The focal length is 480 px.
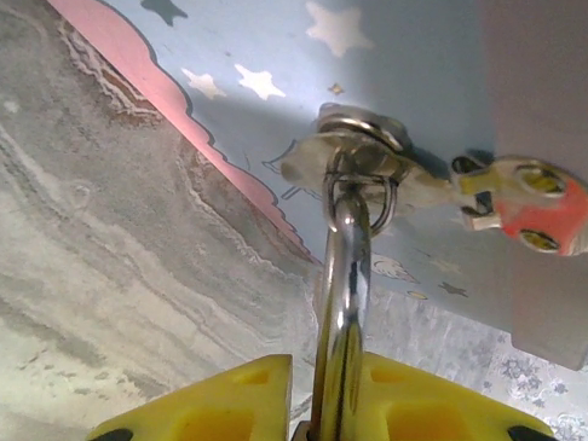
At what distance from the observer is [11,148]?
69mm

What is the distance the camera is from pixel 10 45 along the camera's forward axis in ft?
0.211

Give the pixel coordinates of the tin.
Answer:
(278, 19)

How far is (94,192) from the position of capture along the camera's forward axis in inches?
3.25

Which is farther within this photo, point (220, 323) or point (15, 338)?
point (220, 323)

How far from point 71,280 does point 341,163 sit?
2.08 inches

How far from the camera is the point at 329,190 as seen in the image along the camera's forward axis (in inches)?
2.53

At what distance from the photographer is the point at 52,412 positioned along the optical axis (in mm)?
88

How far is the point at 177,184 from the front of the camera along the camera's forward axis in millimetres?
98

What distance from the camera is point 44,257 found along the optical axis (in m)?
0.078

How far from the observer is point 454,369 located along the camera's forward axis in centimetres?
40.6

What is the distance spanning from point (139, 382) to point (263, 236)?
0.153 ft

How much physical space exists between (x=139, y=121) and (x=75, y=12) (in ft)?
0.079

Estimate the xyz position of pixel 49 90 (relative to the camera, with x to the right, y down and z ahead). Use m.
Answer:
(-0.037, -0.020, 0.071)

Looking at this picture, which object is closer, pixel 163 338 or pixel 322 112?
pixel 322 112

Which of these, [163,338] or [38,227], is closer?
[38,227]

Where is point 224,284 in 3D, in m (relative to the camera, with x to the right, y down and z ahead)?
(-0.018, 0.016, 0.121)

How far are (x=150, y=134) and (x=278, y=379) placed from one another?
0.050 meters
